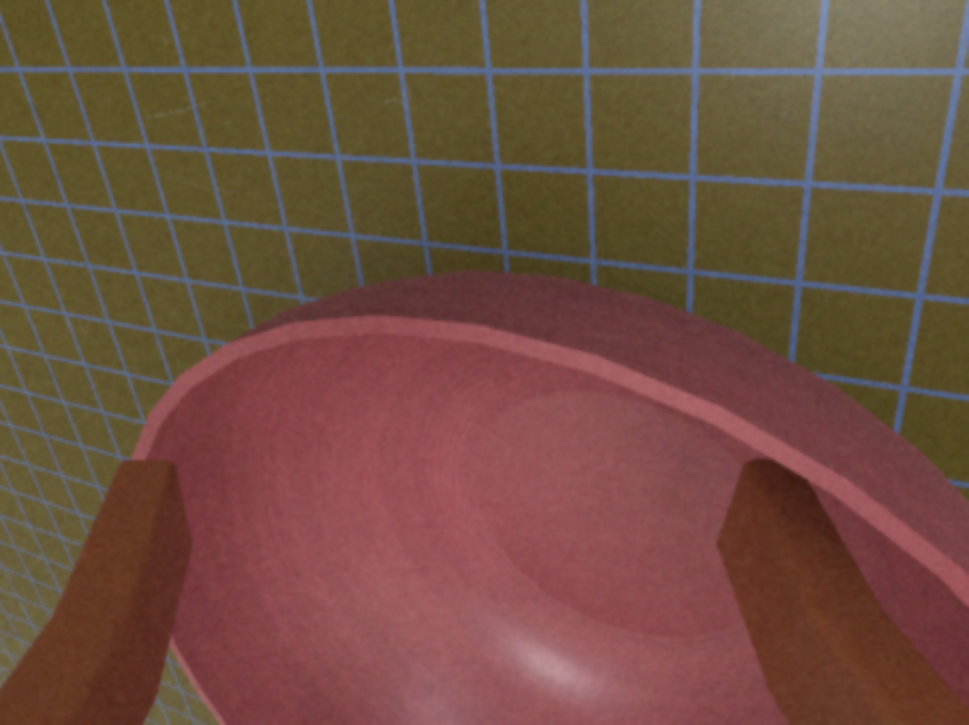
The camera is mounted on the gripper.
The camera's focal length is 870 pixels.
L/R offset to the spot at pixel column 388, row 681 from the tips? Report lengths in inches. Estimate: 0.6 in left.
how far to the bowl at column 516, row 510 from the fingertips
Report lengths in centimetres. Estimated at 8.6 cm.
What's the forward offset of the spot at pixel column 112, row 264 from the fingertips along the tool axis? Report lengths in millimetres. About 124 mm.
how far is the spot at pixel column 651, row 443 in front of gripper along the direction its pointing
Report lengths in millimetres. Around 41 mm forward.
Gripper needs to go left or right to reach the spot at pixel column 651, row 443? Hmm, right.
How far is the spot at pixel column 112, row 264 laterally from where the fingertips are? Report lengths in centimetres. Estimate: 9.8 cm left.
